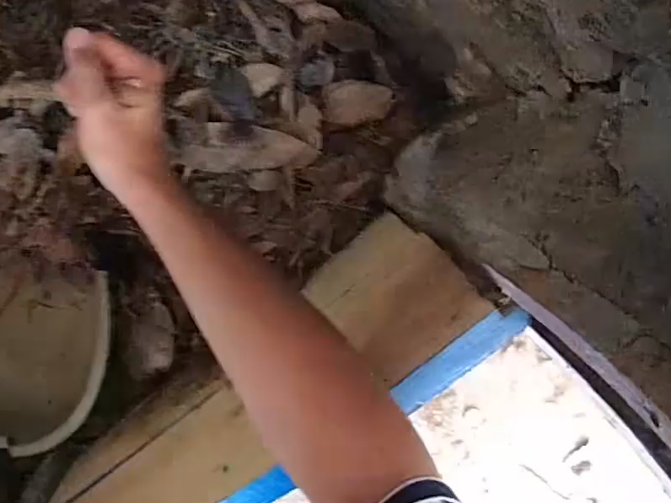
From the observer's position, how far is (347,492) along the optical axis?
0.29 meters

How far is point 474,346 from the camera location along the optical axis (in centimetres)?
35.5

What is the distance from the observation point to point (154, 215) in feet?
1.10

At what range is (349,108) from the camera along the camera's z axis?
61.6 centimetres

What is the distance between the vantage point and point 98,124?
12.51 inches

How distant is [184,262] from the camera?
1.084 ft

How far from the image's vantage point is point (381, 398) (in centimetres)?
30.6
